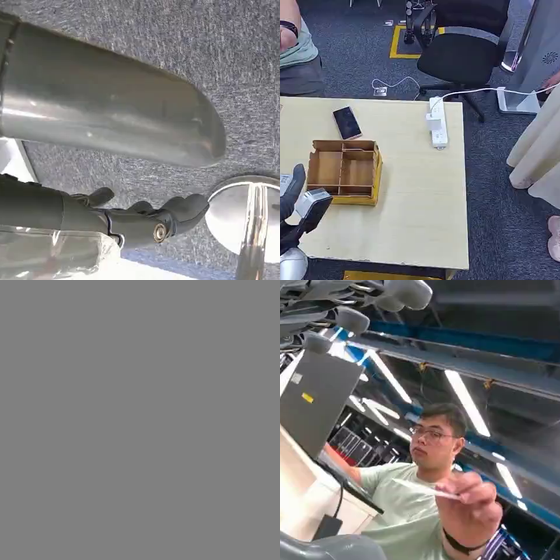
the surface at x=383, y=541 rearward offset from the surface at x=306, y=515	11.5 inches.
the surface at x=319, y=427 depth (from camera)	25.6 inches.
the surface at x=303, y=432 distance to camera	26.5 inches.
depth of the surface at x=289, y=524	23.5 inches.
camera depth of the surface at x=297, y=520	24.0 inches.
